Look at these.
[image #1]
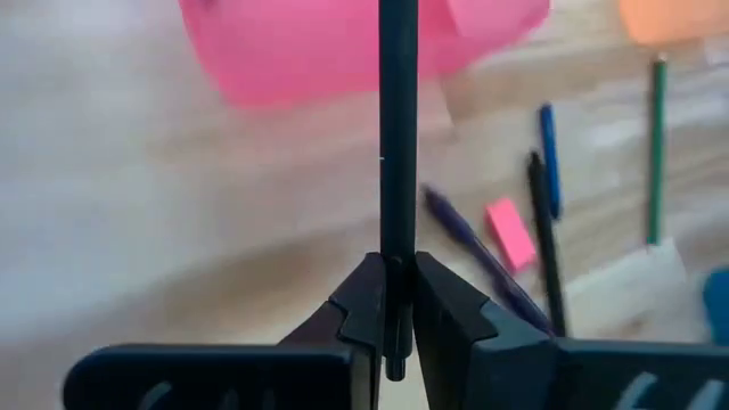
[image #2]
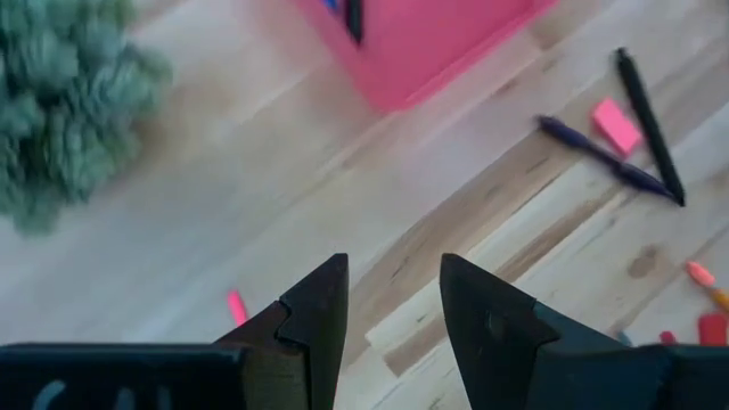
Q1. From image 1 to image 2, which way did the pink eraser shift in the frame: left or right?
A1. Right

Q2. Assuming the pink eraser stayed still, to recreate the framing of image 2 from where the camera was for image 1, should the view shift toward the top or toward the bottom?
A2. Toward the bottom

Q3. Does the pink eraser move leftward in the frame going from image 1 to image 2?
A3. No

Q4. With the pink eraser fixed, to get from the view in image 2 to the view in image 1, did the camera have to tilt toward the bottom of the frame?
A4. No

